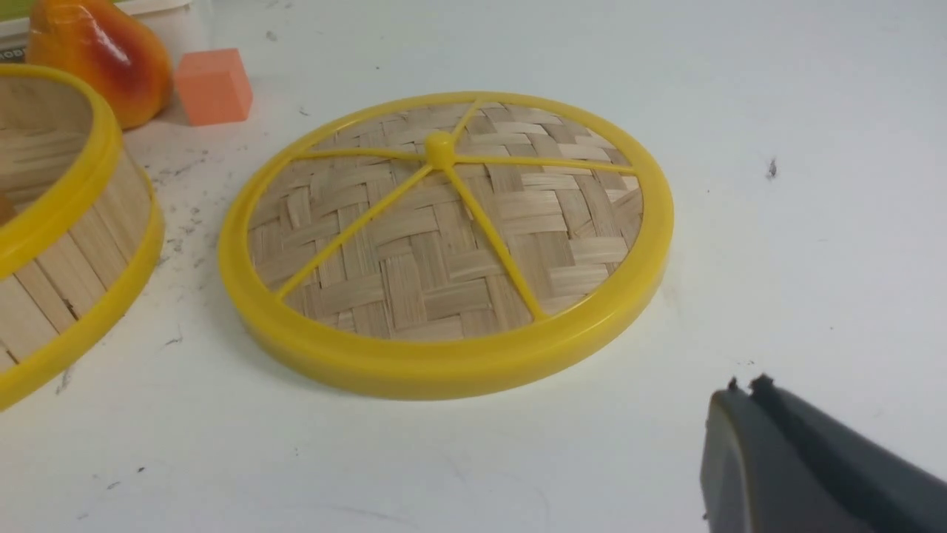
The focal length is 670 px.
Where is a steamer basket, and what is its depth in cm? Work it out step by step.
Pixel: (445, 237)
Edge pixels: (223, 277), (672, 213)
Span in pixels = √((672 − 223)² + (277 − 213)²) = 454 px
Actual span ≈ 21.1 cm
Depth = focal length × actual span ÷ span in pixels = 670 × 21.1 ÷ 454 = 31.1 cm
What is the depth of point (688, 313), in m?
0.296
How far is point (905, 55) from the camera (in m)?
0.443
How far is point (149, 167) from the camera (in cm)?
41.5
